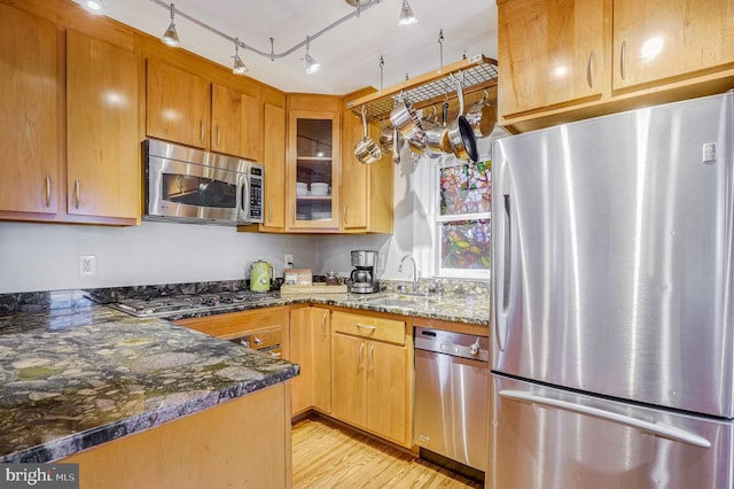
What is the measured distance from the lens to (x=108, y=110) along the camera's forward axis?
5.97 ft

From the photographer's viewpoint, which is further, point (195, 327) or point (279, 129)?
point (279, 129)

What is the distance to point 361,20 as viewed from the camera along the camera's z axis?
5.67 feet

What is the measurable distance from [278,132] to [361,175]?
68 centimetres

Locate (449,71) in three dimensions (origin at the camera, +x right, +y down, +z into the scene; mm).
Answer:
(406, -854, 1805)

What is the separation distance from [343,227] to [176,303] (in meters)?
1.17

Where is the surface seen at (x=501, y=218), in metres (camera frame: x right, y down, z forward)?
(0.53, -0.10, 1.44)

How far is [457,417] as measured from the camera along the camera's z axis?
1827 mm

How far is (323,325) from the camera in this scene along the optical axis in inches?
93.5

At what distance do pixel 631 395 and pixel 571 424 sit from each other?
0.73 ft

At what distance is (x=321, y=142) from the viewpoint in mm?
2709

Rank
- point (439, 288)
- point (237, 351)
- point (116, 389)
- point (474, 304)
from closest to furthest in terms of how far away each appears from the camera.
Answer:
point (116, 389) → point (237, 351) → point (474, 304) → point (439, 288)

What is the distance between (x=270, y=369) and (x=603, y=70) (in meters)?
1.56

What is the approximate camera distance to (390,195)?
2.76 m

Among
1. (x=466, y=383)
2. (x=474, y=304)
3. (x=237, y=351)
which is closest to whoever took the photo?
(x=237, y=351)

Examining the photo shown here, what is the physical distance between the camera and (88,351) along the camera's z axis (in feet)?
3.52

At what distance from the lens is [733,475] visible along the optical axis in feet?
3.45

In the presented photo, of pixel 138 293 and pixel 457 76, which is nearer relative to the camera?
pixel 457 76

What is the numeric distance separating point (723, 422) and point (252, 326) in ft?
6.62

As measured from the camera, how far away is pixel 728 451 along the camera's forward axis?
1052 mm

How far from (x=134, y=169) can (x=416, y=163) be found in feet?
5.73

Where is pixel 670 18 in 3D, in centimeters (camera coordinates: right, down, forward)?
(103, -76, 124)
